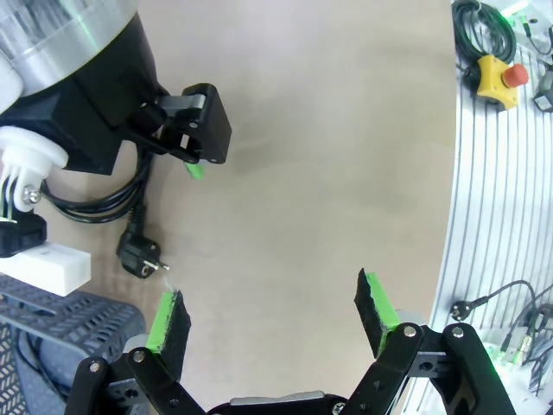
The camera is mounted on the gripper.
Of the point at (100, 263) and the yellow stop button seen at (497, 77), the camera is farther from the yellow stop button seen at (497, 77).
Looking through the camera, the point at (473, 96) is about 459 mm away.
The distance from the camera to the plug seen at (140, 254) is 260 mm.
The estimated depth of the point at (181, 244) from the camera is 293 mm.
The point at (234, 236) is farther from the camera than the point at (175, 130) by 102 mm.
The z-distance from the camera to the point at (317, 75) is 295 mm.
From the look of it, the point at (448, 132) is 306 mm from the camera.
The distance separating the yellow stop button seen at (497, 77) and the plug seen at (140, 254) is roughly 577 mm.
